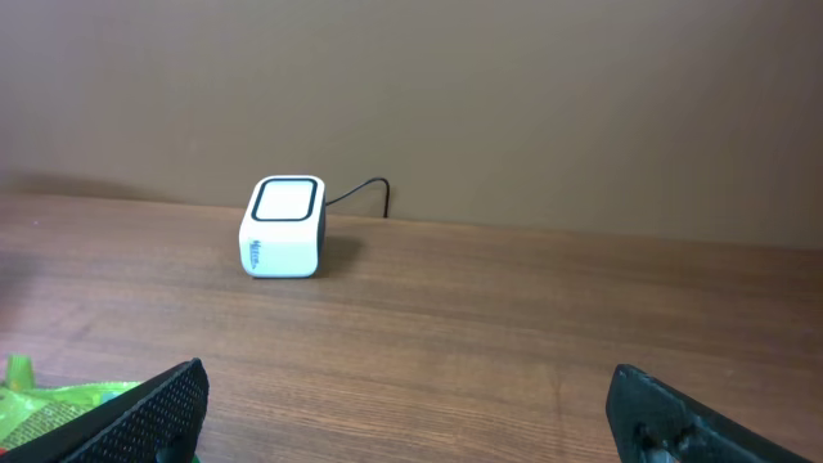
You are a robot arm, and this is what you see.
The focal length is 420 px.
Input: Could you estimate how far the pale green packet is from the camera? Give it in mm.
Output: Around 264 millimetres
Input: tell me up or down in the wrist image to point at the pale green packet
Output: Down
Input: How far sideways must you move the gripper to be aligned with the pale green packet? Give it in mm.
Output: Left: 238 millimetres
